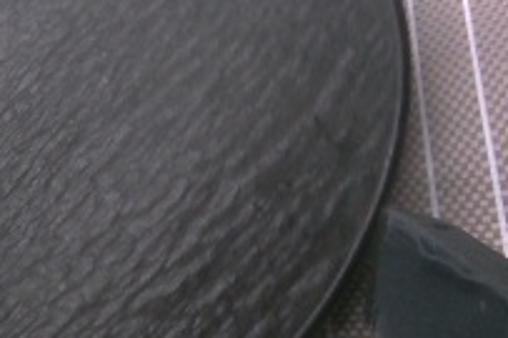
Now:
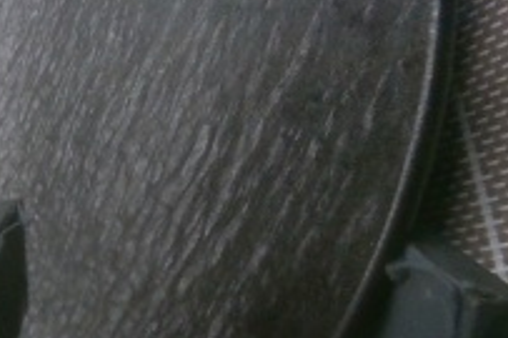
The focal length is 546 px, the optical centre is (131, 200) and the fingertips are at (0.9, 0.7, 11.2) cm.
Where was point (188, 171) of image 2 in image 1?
[159, 212]
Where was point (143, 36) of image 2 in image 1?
[137, 91]
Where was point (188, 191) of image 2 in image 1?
[156, 228]
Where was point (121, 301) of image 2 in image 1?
[69, 308]
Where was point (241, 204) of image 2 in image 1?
[206, 247]
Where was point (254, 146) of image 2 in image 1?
[225, 205]
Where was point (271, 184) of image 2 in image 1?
[236, 237]
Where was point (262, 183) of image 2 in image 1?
[228, 235]
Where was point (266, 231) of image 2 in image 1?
[227, 272]
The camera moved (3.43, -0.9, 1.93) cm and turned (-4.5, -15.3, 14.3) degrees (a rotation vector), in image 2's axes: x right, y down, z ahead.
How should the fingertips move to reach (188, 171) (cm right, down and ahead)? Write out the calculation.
Same point in image 1: (159, 212)
Lens distortion: small
Corrected for the turn = (159, 212) rotated by (4.5, 15.3, -14.3) degrees = (306, 142)
Disparity in x = 306 - 188 = 118 px
Pixels from centre = 306 - 131 = 175 px
Depth = (focal length * move right - pixels from centre * move ahead) / disparity = (546 * 3.43 - 175 * 1.93) / 118 = (1872.78 - 337.75) / 118 = 1535.03 / 118 = 13.0 cm
Right of the camera = (x - centre x) * depth / focal length = (188 - 131) * 13.0 / 546 = 1.4 cm
Down from the camera = (y - centre y) * depth / focal length = (171 - 200) * 13.0 / 546 = -0.7 cm
From the fingertips = (right, down, depth) - fingertips = (1.4, -0.7, 13.0) - (0.9, 0.7, 11.2) = (0.5, -1.4, 1.8) cm
Between the fingers? no
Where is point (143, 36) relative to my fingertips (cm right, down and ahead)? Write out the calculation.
Same point in image 1: (137, 91)
Lens distortion: small
Corrected for the turn = (137, 91) rotated by (4.5, 15.3, -14.3) degrees = (252, 25)
Disparity in x = 252 - 143 = 109 px
Pixels from centre = 252 - 131 = 121 px
Depth = (focal length * move right - pixels from centre * move ahead) / disparity = (546 * 3.43 - 121 * 1.93) / 109 = (1872.78 - 233.53) / 109 = 1639.25 / 109 = 15.0 cm
Right of the camera = (x - centre x) * depth / focal length = (143 - 131) * 15.0 / 546 = 0.3 cm
Down from the camera = (y - centre y) * depth / focal length = (36 - 200) * 15.0 / 546 = -4.5 cm
From the fingertips = (right, down, depth) - fingertips = (0.3, -4.5, 15.0) - (0.9, 0.7, 11.2) = (-0.6, -5.2, 3.8) cm
Between the fingers? no
